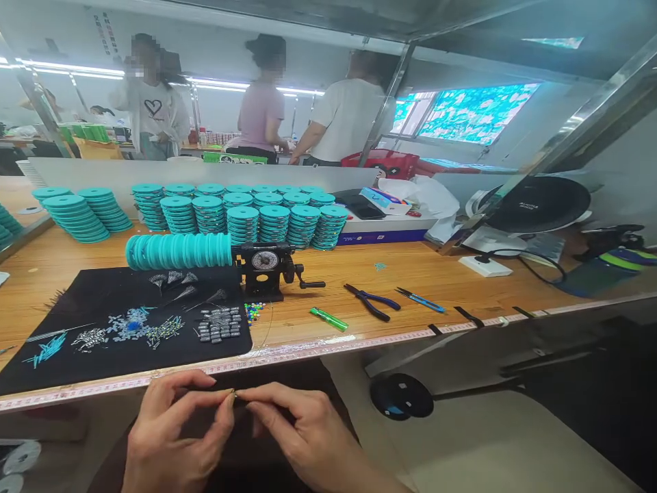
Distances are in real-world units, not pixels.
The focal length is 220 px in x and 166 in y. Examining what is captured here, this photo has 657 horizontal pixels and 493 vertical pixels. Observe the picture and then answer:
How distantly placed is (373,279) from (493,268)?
39.7cm

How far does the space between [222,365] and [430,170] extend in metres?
1.562

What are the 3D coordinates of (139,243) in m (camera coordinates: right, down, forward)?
(-0.291, -0.006, 0.273)

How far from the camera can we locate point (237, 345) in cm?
34.5

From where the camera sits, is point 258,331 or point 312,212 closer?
point 258,331

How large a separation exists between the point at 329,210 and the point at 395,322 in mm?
380

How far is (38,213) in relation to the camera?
0.483 metres

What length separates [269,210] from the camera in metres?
0.544

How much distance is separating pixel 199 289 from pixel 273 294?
0.528 feet

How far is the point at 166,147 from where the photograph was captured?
1403mm

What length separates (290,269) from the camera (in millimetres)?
423

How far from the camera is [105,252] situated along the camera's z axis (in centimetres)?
44.0

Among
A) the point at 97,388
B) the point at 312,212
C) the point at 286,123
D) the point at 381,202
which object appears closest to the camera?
the point at 97,388

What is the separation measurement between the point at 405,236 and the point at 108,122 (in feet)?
9.142

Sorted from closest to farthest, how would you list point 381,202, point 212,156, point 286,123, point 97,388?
1. point 97,388
2. point 381,202
3. point 212,156
4. point 286,123

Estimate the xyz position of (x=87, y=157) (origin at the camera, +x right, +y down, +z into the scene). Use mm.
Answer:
(-854, -429, 569)

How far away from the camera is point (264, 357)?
34.7 centimetres

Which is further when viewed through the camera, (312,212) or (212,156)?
(212,156)

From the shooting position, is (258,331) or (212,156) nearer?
(258,331)

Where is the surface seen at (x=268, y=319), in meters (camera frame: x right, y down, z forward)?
(-0.117, 0.189, 0.409)

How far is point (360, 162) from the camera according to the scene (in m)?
1.117

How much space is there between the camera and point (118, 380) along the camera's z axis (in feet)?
0.809

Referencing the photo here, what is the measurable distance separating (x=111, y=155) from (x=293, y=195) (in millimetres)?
723
